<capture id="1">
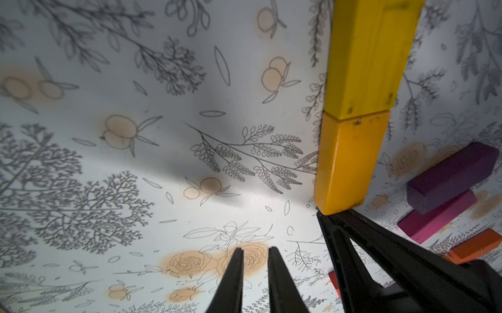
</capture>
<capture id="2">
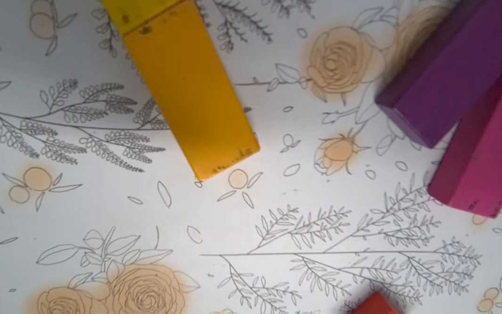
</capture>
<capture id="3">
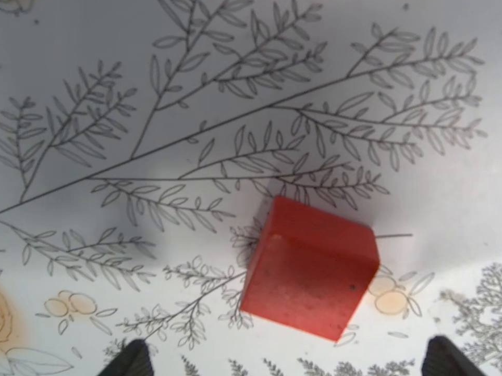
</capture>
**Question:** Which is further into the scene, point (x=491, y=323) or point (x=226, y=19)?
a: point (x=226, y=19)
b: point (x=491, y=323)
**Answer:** b

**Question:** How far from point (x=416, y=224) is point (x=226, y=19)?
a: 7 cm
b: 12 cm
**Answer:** a

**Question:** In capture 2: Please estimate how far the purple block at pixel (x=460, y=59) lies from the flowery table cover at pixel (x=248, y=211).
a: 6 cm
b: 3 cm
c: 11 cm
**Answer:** c

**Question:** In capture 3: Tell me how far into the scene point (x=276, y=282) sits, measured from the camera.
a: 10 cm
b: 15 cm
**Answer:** a

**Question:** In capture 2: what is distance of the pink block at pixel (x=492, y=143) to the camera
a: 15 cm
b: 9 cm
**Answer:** a

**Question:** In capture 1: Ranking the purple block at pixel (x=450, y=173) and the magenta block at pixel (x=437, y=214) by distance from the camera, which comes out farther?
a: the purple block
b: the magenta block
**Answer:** b

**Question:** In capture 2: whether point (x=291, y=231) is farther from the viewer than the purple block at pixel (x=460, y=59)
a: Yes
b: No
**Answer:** a

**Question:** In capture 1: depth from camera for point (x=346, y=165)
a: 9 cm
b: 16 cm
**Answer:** a

